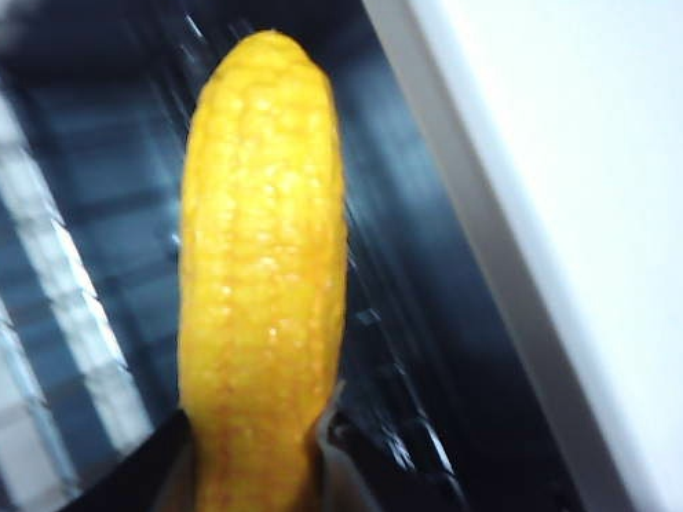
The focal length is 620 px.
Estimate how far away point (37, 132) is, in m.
0.255
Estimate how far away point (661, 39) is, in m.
0.131
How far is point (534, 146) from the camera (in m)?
0.103
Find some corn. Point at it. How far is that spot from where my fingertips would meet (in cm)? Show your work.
Where the fingertips would meet: pixel (259, 426), depth ≈ 13.4 cm
Corn: pixel (263, 266), depth ≈ 11.1 cm
Ahead = object depth − fingertip depth = 11.1 − 13.4 = -2.3 cm
Right of the fingertips ≈ 0.1 cm
Down from the fingertips ≈ -3.3 cm
Distance = √(ahead² + right² + down²) = √((-2.3)² + 0.1² + (-3.3)²) = 4.0 cm
